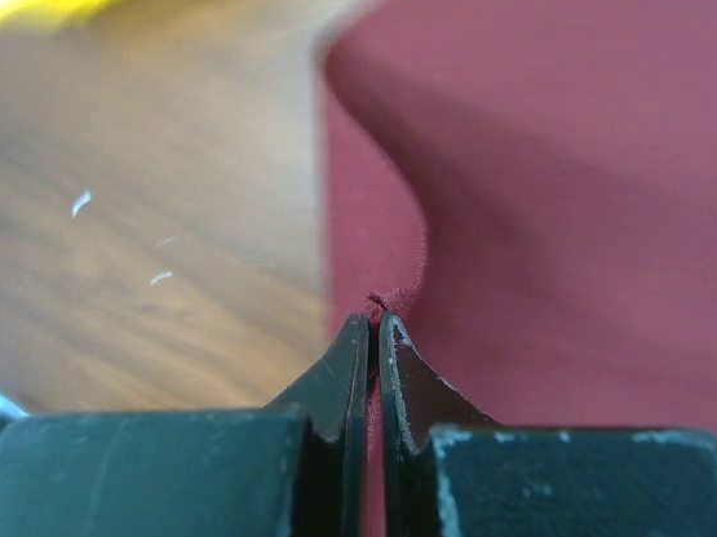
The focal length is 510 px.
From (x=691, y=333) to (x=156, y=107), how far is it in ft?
1.083

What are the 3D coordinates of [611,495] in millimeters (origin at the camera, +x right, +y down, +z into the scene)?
(15, 14, 30)

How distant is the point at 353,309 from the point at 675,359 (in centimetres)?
16.7

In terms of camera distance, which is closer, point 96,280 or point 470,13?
point 470,13

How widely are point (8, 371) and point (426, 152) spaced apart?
16.67 inches

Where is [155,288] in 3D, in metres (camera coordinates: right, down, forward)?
(-0.142, 0.014, 0.363)

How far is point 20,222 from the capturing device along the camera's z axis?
0.409m

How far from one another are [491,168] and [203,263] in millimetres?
197

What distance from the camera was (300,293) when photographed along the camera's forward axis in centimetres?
31.3

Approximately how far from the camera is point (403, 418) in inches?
3.01

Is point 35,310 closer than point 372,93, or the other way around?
point 372,93

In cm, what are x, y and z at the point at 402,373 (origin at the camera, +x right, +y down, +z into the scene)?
(0.9, 2.0, 9.8)

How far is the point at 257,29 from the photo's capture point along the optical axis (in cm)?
28.8

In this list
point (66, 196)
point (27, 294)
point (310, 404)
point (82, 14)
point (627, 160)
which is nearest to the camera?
point (310, 404)

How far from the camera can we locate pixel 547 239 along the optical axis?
0.246 m

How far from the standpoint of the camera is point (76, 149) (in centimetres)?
36.6

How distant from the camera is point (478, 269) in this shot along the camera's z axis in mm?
265

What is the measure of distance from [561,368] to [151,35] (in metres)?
0.312

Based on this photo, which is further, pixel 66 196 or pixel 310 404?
pixel 66 196

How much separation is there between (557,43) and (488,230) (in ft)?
0.304

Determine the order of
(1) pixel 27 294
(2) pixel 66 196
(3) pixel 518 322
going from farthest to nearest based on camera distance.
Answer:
(1) pixel 27 294
(2) pixel 66 196
(3) pixel 518 322

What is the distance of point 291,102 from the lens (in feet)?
0.948

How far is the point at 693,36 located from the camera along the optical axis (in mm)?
205
